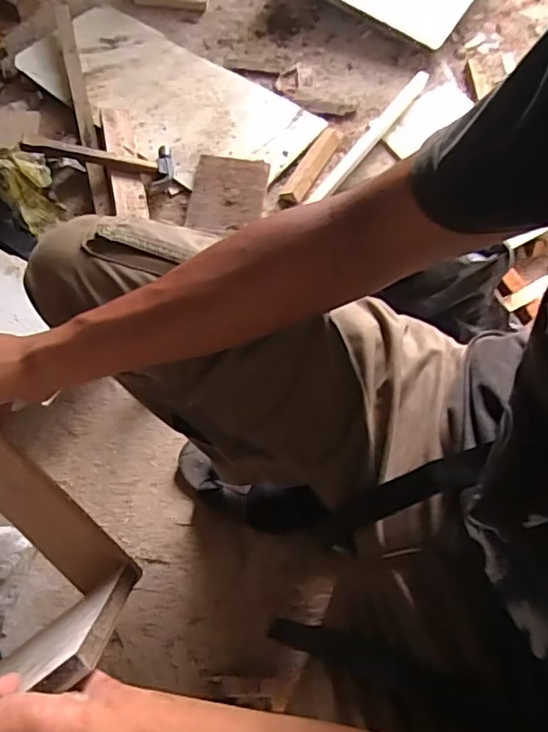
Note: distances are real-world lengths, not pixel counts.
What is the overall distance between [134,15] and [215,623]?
3.687 ft

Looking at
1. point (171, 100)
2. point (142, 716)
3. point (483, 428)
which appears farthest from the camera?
point (171, 100)

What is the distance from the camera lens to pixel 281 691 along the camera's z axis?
65.2cm

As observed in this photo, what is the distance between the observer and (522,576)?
0.337 meters

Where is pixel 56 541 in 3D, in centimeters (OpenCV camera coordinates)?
(-19.3, 15.4, 47.0)

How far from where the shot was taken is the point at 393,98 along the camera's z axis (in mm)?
1084

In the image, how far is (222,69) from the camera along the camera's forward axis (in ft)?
3.409

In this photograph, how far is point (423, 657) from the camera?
0.395m

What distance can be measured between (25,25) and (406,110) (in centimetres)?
76.4

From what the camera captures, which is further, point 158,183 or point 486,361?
point 158,183

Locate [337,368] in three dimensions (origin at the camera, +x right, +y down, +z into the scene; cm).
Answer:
(4.6, 0.2, 46.7)

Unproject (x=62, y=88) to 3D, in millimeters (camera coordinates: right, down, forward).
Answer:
(-395, -515, 985)

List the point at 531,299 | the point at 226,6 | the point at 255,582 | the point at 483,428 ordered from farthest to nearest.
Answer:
the point at 226,6
the point at 531,299
the point at 255,582
the point at 483,428

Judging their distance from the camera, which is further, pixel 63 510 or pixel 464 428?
pixel 63 510

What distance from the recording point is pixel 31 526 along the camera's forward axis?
467 mm

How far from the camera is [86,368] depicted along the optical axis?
423 mm

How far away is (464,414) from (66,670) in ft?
1.024

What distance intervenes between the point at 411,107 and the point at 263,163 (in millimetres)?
306

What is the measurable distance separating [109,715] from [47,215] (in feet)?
2.539

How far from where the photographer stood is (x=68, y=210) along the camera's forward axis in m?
0.897

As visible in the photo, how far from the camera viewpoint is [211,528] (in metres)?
0.738

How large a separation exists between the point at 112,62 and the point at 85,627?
102.4cm

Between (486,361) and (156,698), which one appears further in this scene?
(486,361)
